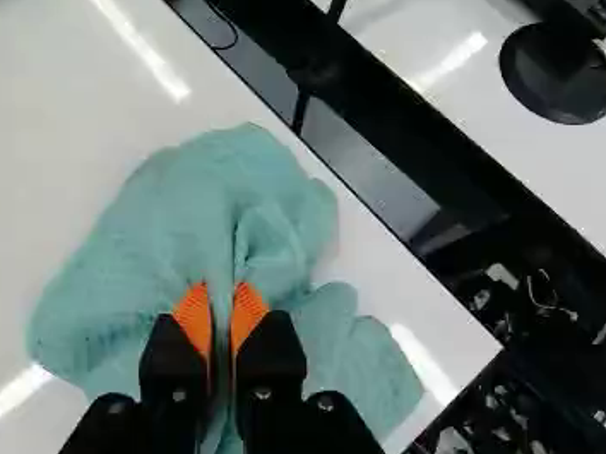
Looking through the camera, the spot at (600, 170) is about 33 cm away.
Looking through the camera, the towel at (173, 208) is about 21 cm away.
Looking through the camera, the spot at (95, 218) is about 25 cm away.
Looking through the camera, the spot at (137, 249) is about 20 cm away.
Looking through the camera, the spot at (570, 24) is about 34 cm away.
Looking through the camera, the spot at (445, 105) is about 33 cm away.
